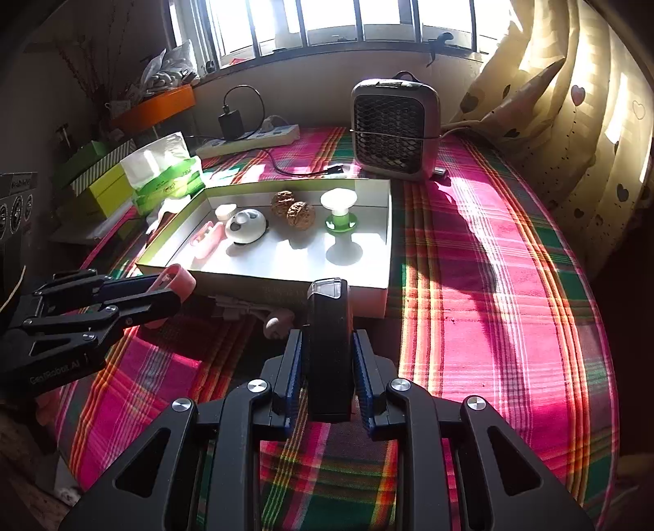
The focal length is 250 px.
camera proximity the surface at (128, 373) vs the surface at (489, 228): the surface at (128, 373)
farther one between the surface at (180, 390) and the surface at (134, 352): the surface at (134, 352)
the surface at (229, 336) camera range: 7.3 inches
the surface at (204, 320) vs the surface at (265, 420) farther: the surface at (204, 320)
